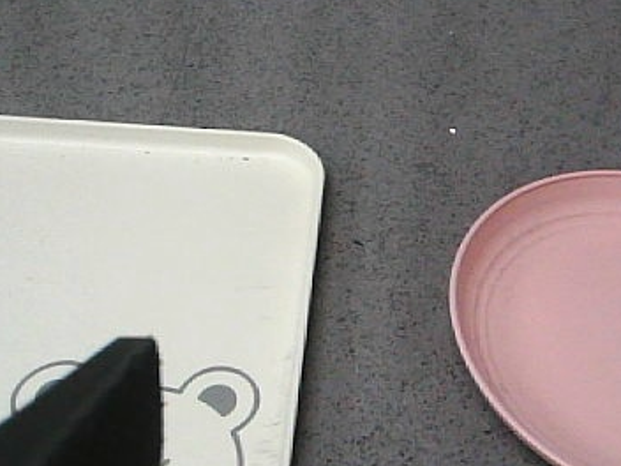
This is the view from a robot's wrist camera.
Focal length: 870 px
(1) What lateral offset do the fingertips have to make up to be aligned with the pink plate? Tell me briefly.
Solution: The lateral offset of the pink plate from the gripper fingertips is 9.2cm right.
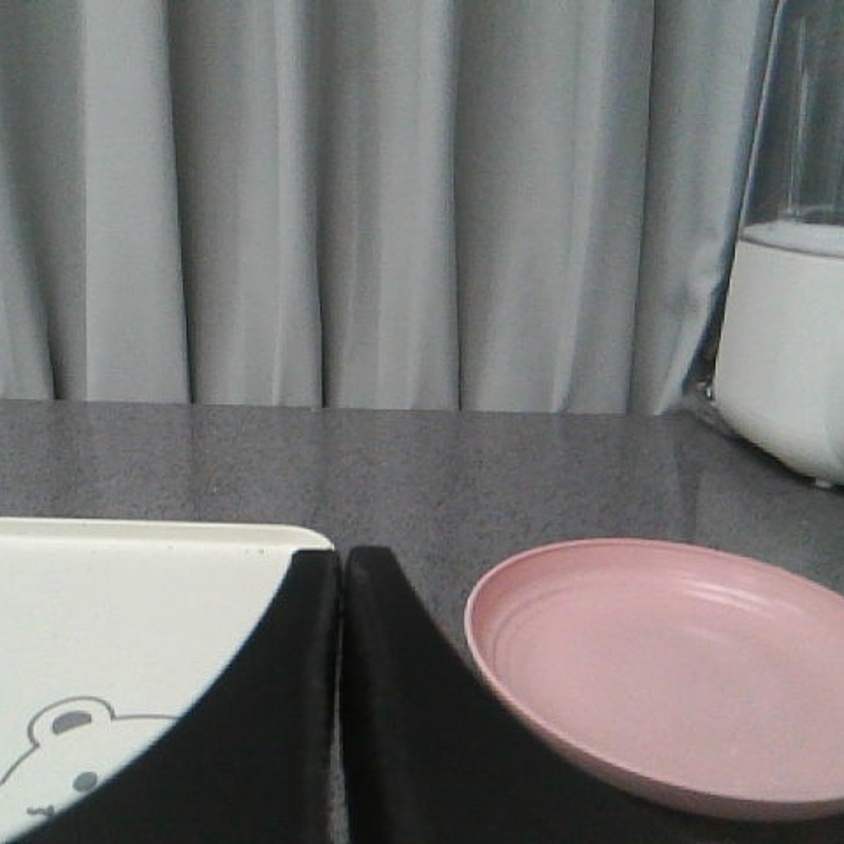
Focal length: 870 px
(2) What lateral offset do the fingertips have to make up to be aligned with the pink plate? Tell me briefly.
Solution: The lateral offset of the pink plate from the gripper fingertips is 16.6cm right.
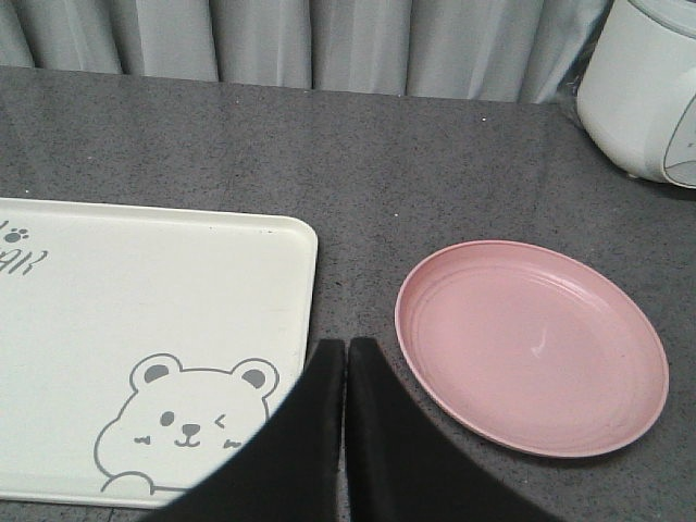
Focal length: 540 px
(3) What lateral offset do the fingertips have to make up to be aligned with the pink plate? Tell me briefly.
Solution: The lateral offset of the pink plate from the gripper fingertips is 13.9cm right.
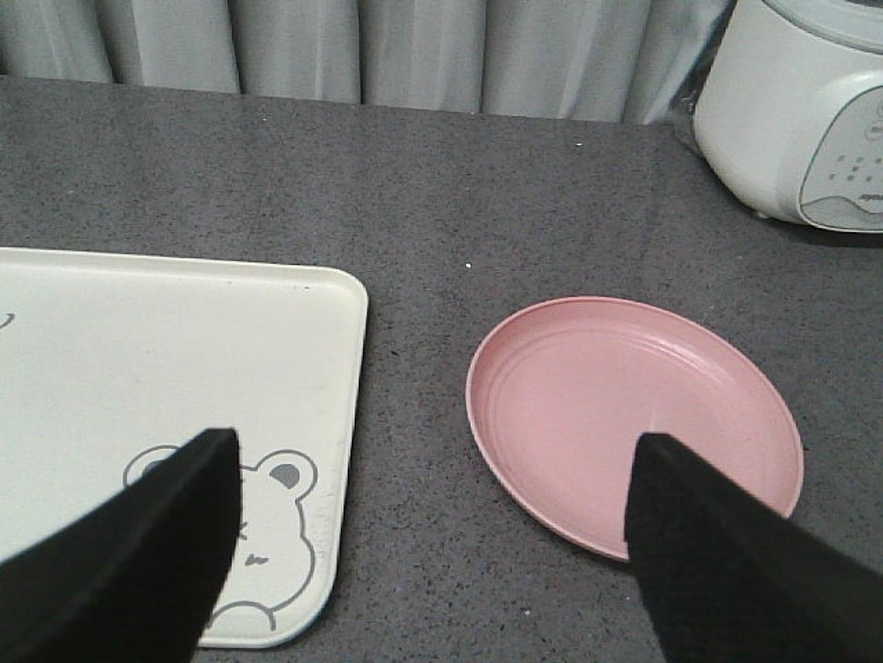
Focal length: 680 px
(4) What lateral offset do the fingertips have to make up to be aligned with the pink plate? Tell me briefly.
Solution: The lateral offset of the pink plate from the gripper fingertips is 9.2cm right.
